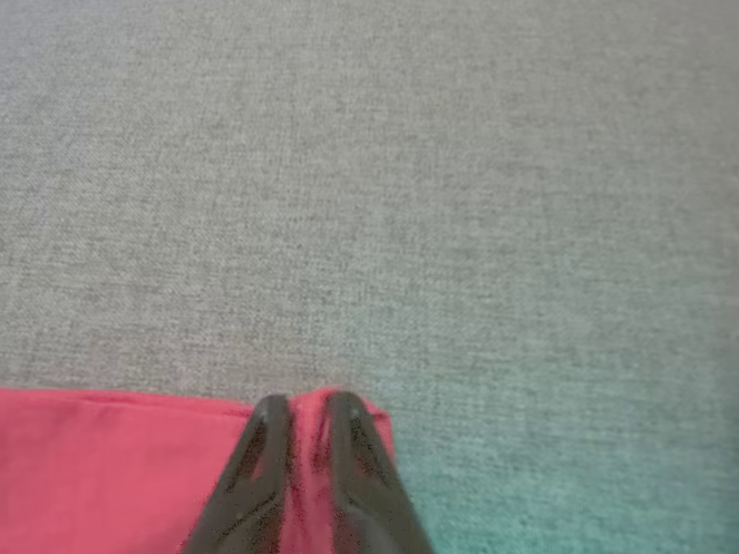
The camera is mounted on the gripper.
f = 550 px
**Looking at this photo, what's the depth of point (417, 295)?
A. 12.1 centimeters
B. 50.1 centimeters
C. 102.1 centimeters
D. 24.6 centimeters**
A

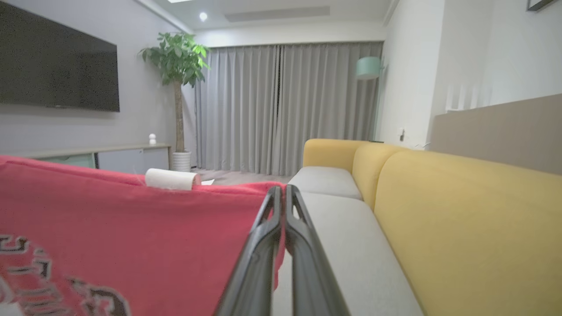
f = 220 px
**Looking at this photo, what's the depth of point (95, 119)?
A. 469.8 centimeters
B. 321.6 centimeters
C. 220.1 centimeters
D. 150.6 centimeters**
C

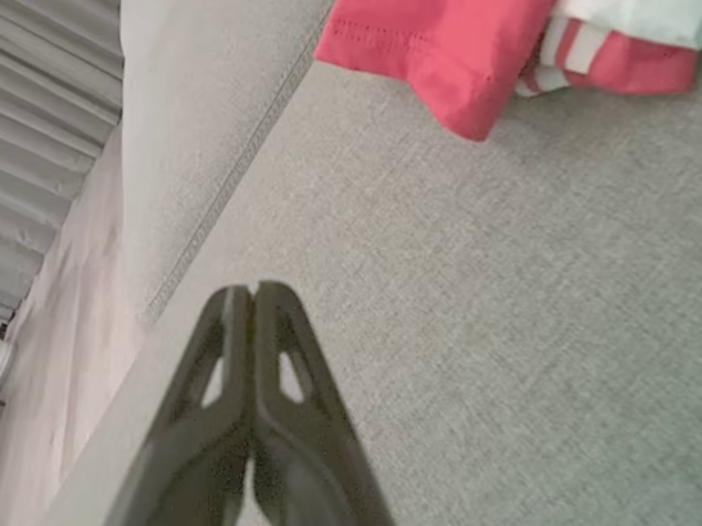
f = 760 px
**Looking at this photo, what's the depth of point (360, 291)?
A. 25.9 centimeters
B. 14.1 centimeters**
A

